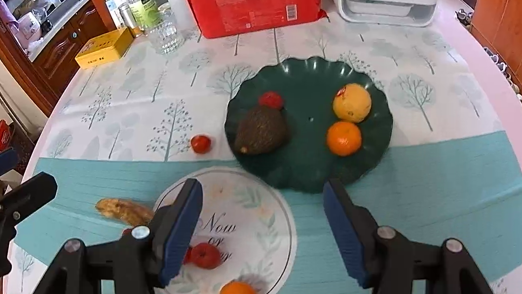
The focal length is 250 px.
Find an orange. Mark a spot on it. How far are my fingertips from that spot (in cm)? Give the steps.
Where the fingertips would meet: at (264, 186), depth ≈ 12.9 cm
Orange: at (343, 134), depth ≈ 29.8 cm
Forward = object depth − fingertip depth = 29.8 − 12.9 = 16.9 cm
Right of the fingertips ≈ 10.0 cm
Down from the fingertips ≈ -1.6 cm
Total distance = √(forward² + right² + down²) = √(16.9² + 10.0² + (-1.6)²) = 19.7 cm
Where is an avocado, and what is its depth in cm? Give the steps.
Pixel: (262, 131)
Opposite edges: (237, 129), (288, 129)
Apparent size = 288 − 237 = 51 px
Actual size ≈ 6.4 cm
Depth = focal length × actual size ÷ apparent size = 250 × 6.4 ÷ 51 = 31.4 cm
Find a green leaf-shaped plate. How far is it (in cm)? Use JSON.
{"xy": [307, 85], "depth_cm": 39.7}
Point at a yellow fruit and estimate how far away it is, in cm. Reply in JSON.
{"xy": [352, 101], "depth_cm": 31.5}
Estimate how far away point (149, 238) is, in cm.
7.2
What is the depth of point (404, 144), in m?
0.313
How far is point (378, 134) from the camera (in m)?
0.306
